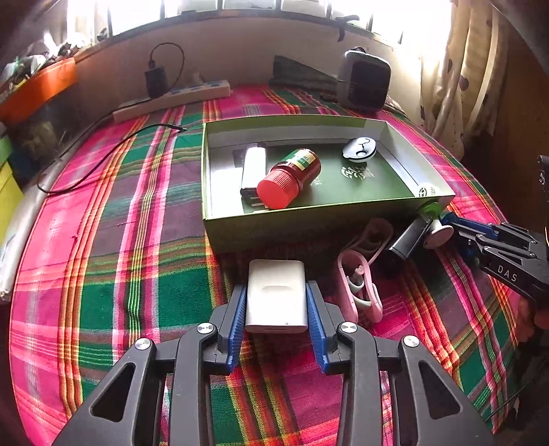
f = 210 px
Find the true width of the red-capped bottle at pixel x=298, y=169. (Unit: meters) Close to 0.028 meters.
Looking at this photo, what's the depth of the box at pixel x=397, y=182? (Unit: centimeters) Around 21.0 centimeters.
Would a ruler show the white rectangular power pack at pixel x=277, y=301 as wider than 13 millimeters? Yep
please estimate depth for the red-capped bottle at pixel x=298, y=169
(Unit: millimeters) Depth: 155 millimeters.
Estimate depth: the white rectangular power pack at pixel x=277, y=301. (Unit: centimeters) About 10.6 centimeters.
